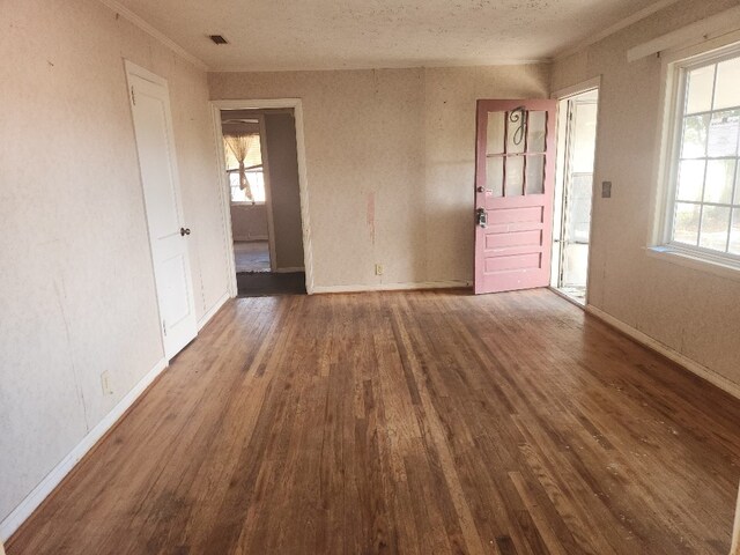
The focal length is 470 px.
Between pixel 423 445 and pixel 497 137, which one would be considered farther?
pixel 497 137

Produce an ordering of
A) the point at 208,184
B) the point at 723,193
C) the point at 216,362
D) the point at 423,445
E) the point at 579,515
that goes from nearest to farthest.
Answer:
the point at 579,515, the point at 423,445, the point at 723,193, the point at 216,362, the point at 208,184

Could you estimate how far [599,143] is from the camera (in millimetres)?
4035

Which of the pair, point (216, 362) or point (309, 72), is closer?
point (216, 362)

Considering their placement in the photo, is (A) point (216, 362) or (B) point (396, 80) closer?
(A) point (216, 362)

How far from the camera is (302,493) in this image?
2.03 metres

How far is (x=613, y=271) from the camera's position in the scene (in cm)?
394

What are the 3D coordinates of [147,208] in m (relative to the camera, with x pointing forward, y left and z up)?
(3.25, 1.56, 0.48)

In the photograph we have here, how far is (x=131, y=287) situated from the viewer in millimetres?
2977

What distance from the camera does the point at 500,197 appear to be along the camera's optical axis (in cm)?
487

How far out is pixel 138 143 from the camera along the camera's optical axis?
3.15 m

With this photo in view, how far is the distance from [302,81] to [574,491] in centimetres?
444

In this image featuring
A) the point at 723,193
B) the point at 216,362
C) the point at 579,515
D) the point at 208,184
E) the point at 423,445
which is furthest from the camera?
the point at 208,184

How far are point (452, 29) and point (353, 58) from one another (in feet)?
3.96

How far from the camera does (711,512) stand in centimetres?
183

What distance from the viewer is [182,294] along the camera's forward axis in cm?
383

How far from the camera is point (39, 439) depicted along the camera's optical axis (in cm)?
203

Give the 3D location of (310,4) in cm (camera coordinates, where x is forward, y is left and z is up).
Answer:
(302, 39, 177)

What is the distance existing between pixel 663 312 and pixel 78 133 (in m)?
3.85

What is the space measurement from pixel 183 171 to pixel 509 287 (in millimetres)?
3470

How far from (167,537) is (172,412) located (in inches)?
42.4

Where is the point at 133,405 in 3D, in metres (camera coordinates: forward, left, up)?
(2.88, 1.46, -0.79)

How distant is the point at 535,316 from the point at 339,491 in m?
2.84
